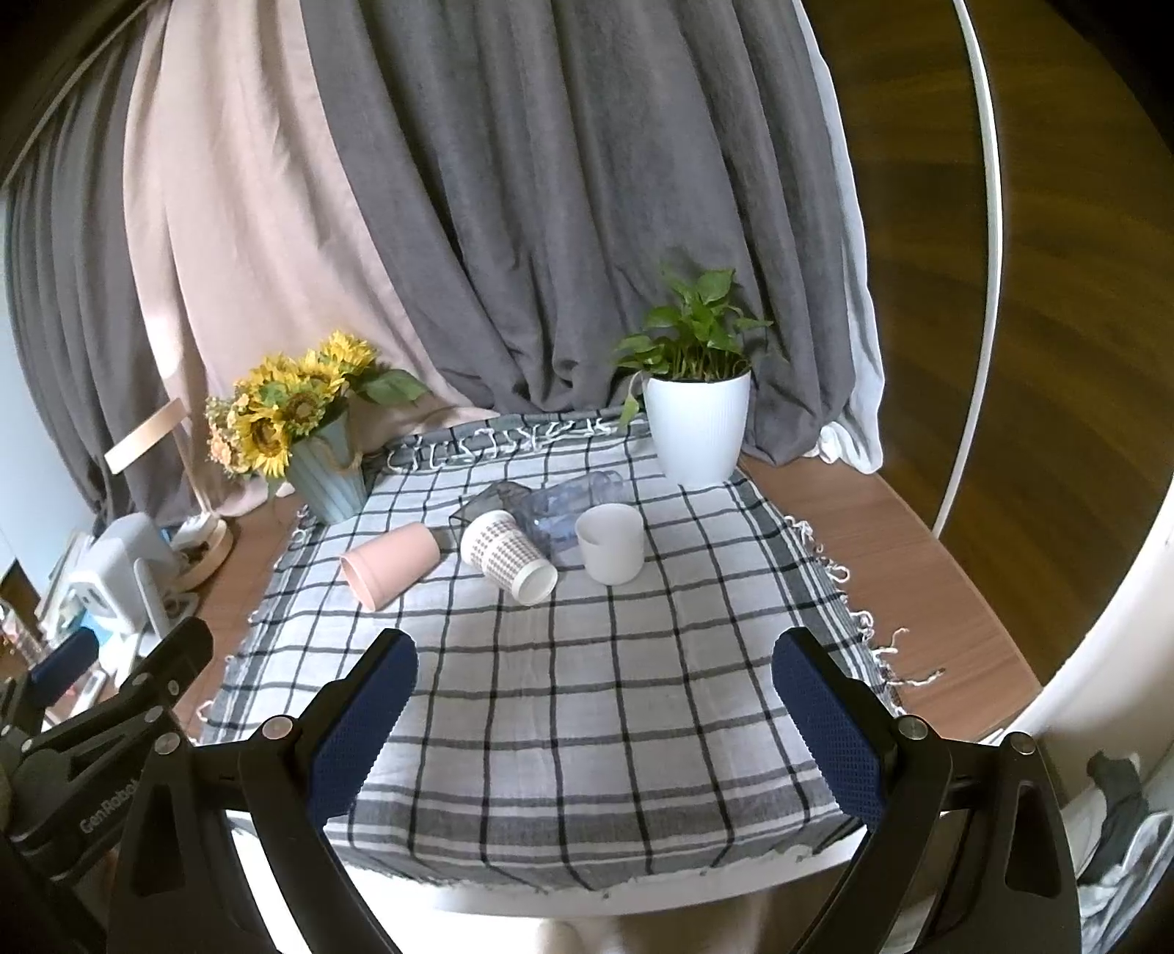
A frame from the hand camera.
### Which way should the wrist camera pan, right or left, to push the pink cup at pixel [381, 568] out of the image soonest? Return JSON.
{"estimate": "right"}

### If you cut the photo vertically between the white cup at pixel [609, 531] and the pink cup at pixel [381, 568], would the pink cup at pixel [381, 568] be on the left-hand piece? Return JSON.
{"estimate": "yes"}

